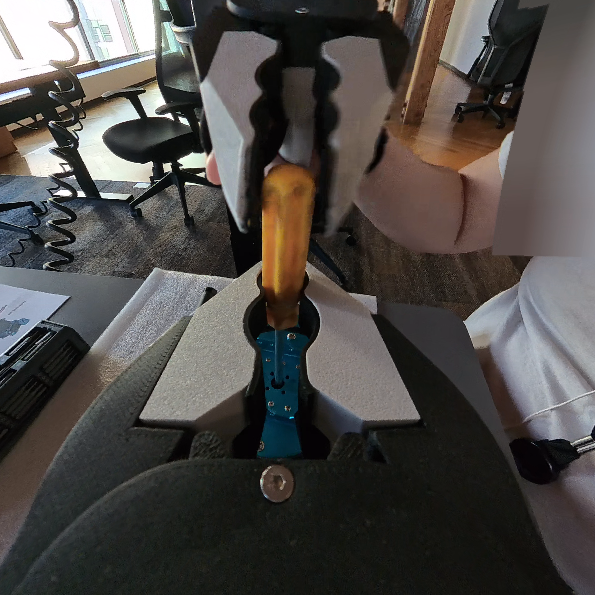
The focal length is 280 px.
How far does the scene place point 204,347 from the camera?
8.3 centimetres

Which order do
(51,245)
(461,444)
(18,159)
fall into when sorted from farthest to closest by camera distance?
(18,159) > (51,245) > (461,444)

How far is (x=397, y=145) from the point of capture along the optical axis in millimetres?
243

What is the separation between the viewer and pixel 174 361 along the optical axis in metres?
0.08

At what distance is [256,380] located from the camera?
74 mm

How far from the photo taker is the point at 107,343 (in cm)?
28.1

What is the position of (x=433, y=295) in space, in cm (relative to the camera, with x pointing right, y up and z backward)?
(61.0, 1.4, -130.6)

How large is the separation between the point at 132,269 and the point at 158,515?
63.34 inches

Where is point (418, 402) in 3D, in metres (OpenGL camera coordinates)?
(0.029, -0.025, -0.070)

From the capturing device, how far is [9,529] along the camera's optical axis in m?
0.18

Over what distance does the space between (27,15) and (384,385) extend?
5301mm

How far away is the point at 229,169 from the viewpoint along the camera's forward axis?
0.08m

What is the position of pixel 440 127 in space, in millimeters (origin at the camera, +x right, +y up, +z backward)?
(1514, 1824, -2993)

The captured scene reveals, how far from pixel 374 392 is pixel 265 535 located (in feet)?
0.13

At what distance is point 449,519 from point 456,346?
27.5 cm

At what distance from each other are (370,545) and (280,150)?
6.60 inches

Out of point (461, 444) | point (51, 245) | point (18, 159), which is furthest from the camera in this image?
point (18, 159)

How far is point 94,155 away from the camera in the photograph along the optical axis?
248.7cm

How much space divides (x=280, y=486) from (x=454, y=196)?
0.31 metres

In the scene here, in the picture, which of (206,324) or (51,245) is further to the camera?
(51,245)

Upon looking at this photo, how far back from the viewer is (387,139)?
0.767ft

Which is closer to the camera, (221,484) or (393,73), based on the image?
(221,484)

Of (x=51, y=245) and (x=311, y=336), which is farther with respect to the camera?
(x=51, y=245)
